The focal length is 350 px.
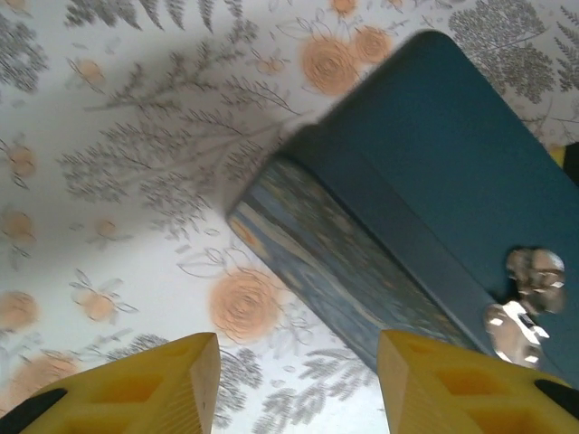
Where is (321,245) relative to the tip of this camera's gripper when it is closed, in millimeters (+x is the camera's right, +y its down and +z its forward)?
(9, -24, 33)

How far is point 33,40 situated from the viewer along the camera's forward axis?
0.646ft

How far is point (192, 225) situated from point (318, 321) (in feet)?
0.319

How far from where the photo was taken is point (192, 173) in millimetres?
211

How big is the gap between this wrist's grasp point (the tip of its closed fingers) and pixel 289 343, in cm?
12.6

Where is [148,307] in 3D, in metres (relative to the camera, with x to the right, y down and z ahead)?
(-0.079, 0.050, 0.193)

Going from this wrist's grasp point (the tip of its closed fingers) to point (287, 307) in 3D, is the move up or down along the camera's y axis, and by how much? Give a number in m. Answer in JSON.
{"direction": "down", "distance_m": 0.021}

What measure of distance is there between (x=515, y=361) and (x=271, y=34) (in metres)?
0.231

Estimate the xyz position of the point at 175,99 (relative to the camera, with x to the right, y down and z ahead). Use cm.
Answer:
(-7.2, -7.2, 21.5)

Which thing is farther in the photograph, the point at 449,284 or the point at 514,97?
the point at 514,97

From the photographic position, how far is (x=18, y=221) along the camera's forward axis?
18.2cm

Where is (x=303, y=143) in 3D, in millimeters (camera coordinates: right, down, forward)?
(3, -21, 99)

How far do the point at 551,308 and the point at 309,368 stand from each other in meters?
0.140

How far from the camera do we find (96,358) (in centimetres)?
18.3

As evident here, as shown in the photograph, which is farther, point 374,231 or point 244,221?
point 244,221

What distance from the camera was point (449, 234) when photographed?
0.104 meters

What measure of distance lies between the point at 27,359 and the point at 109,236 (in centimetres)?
7.1

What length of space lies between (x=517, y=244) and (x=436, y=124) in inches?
1.84

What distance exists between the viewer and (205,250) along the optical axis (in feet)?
0.678

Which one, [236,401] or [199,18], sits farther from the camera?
[199,18]

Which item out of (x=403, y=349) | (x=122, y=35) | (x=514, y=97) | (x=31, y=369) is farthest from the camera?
(x=514, y=97)

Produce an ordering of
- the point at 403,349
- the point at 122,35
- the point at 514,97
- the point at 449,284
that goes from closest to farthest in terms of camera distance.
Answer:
the point at 403,349 → the point at 449,284 → the point at 122,35 → the point at 514,97

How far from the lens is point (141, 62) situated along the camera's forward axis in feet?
0.696

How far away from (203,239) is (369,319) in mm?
107

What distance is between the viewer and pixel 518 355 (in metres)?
0.103

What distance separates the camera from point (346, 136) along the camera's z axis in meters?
0.100

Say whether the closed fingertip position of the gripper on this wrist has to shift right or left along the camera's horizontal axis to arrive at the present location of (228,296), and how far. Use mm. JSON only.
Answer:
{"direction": "left", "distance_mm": 39}
